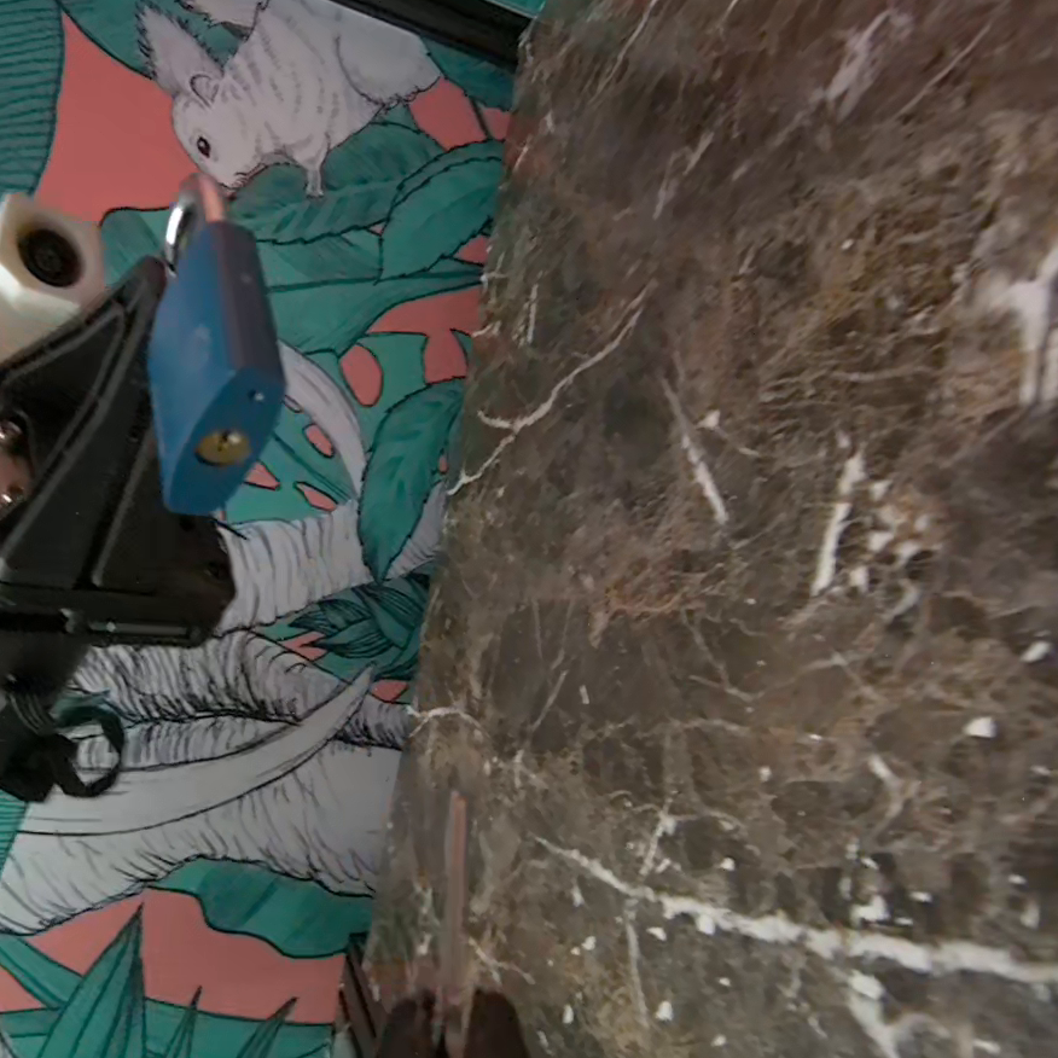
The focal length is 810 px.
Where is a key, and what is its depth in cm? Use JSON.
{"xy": [457, 891], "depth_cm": 47.3}
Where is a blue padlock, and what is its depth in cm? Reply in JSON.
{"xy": [218, 378], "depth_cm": 15.5}
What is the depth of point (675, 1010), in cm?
26.8
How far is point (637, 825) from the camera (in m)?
0.308
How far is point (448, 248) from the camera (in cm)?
70.0
